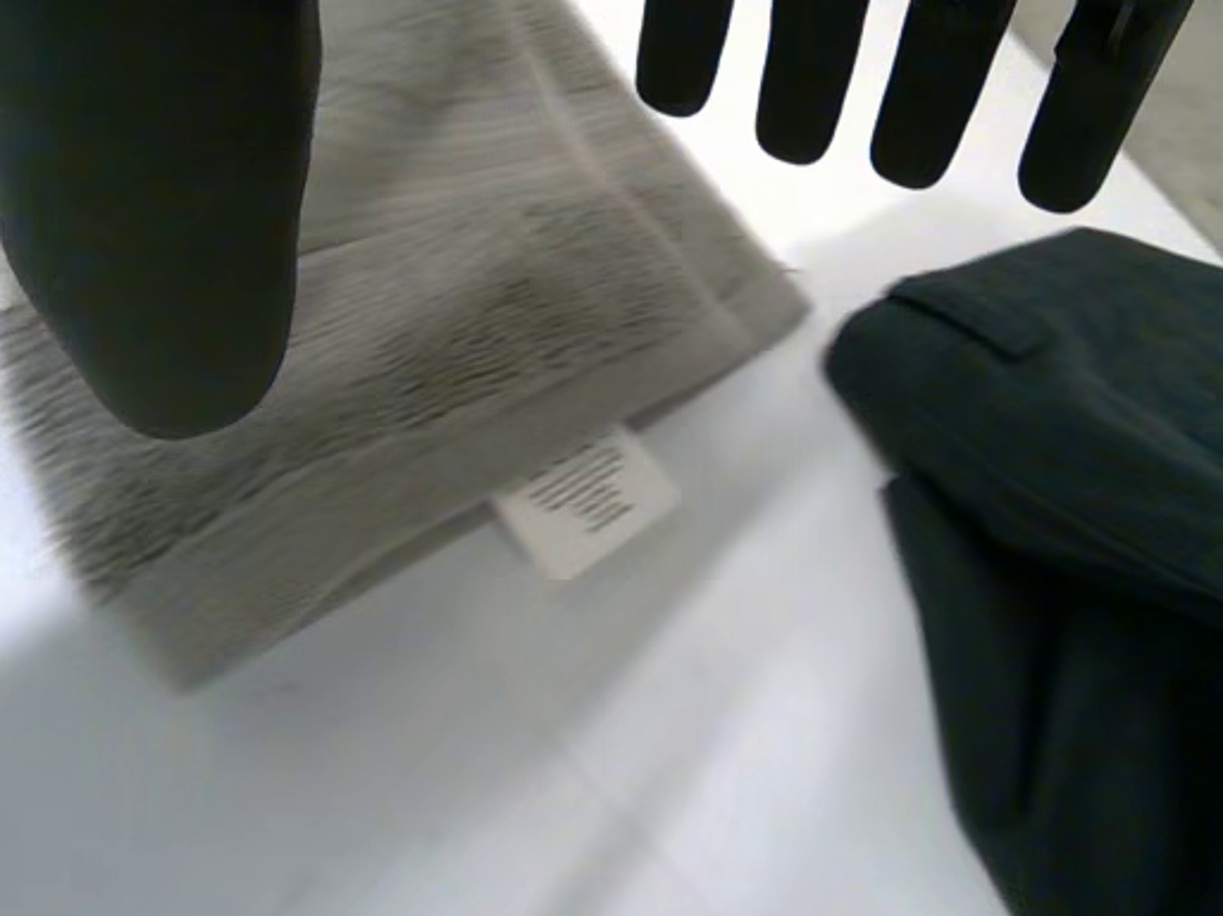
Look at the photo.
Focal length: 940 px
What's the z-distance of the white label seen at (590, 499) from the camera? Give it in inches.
9.4 in

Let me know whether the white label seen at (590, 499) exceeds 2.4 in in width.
No

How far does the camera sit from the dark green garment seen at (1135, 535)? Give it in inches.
8.7 in

